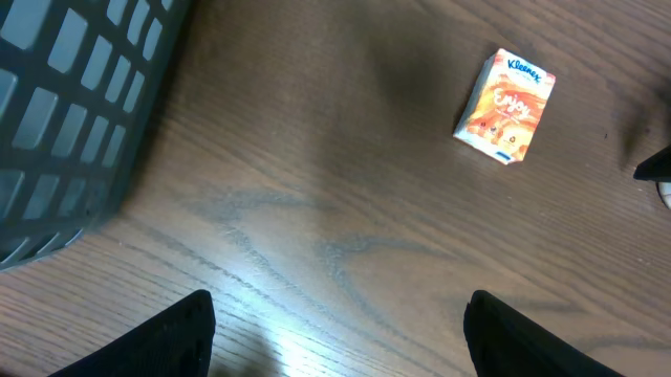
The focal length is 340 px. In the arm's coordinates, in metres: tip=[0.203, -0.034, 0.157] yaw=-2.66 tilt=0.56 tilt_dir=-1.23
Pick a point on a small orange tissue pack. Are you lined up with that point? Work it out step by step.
Small orange tissue pack: at (499, 120)
Going straight down, the gripper lands at: (317, 253)
Error right in the picture ≈ 0.130 m
Error up in the picture ≈ 0.099 m
Picture right, in the arm's axes = (cos(yaw), sin(yaw)) = (cos(-2.66), sin(-2.66)) = (-0.886, -0.463)
Picture up, in the arm's axes = (-sin(yaw), cos(yaw)) = (0.463, -0.886)
Move = error right × picture right + error up × picture up = 0.130 × (-0.886, -0.463) + 0.099 × (0.463, -0.886) = (-0.069, -0.148) m
New position = tip + move = (0.203, -0.034) + (-0.069, -0.148) = (0.134, -0.182) m
Length of the move = √((-0.069)² + (-0.148)²) = 0.163 m
Lined up (within 0.02 m)? 0.163 ≥ 0.02, so no
